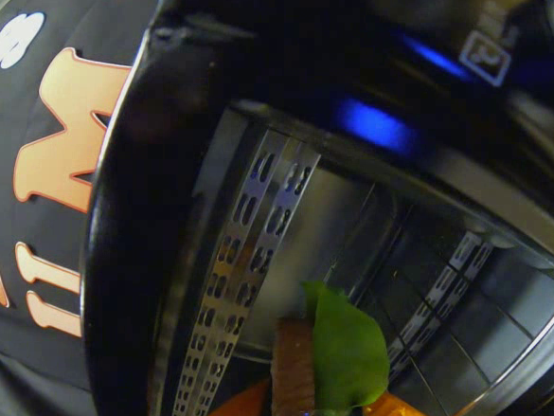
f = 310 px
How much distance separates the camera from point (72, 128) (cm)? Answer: 46.1
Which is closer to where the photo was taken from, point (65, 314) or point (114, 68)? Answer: point (114, 68)
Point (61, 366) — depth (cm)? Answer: 65.3
